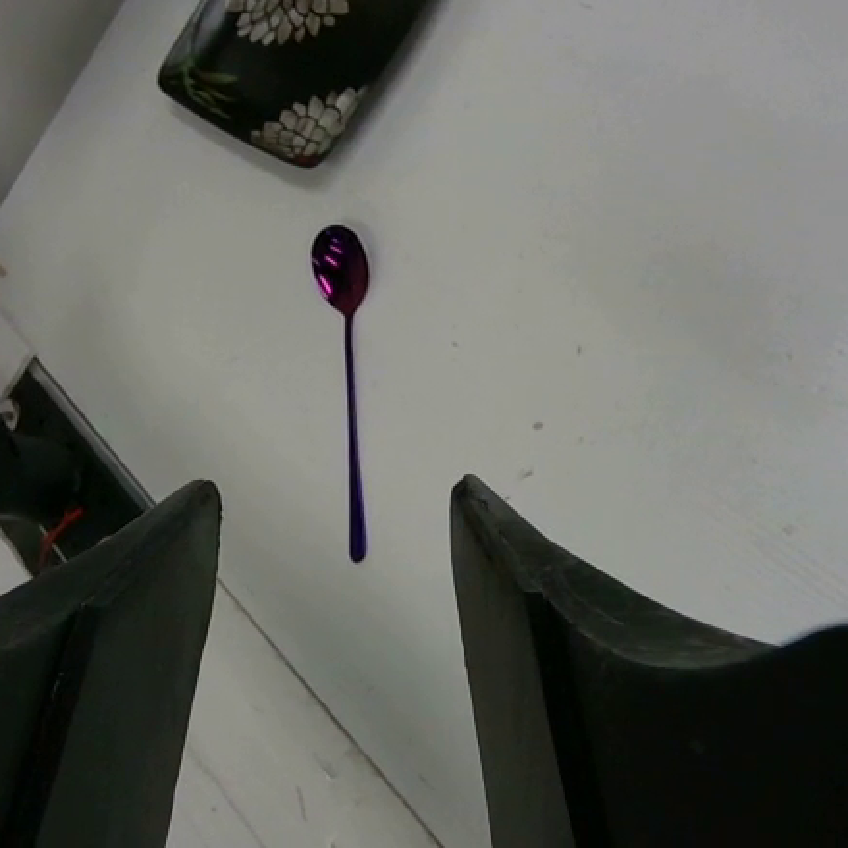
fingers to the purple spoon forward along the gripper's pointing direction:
11.1 inches
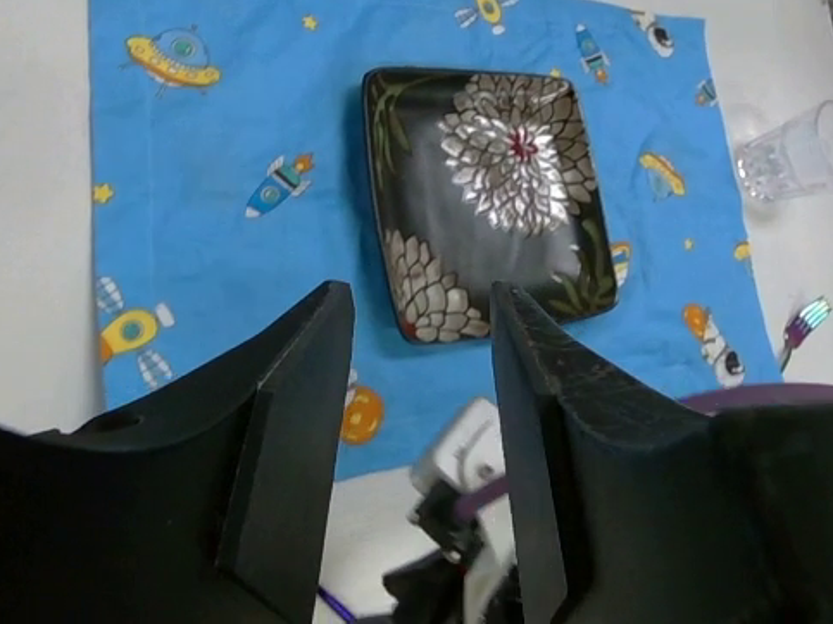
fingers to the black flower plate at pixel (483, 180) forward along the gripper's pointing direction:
10.1 inches
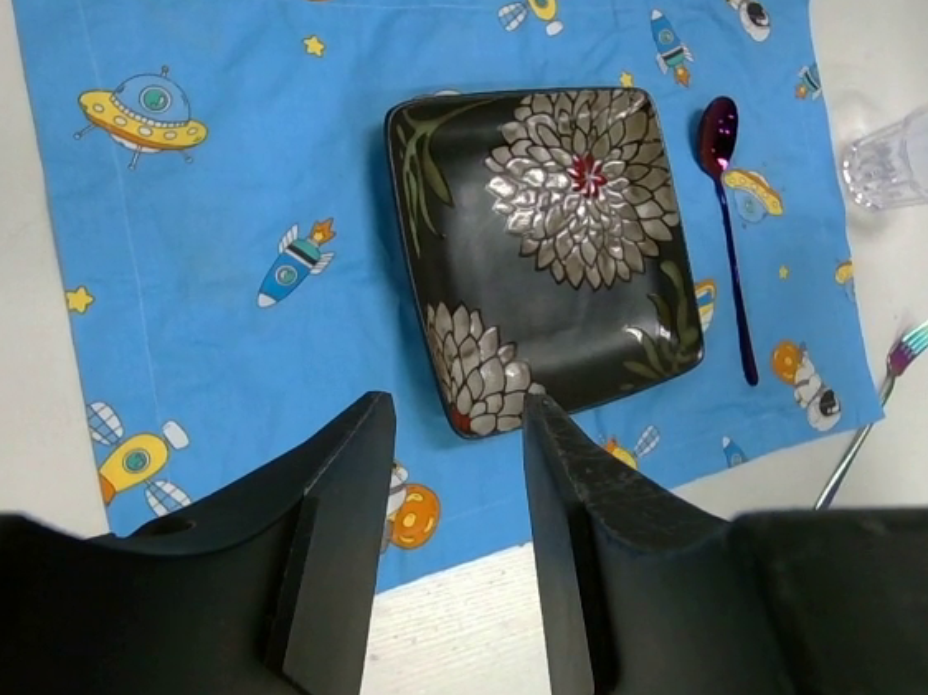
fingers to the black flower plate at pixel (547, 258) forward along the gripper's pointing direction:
8.2 inches
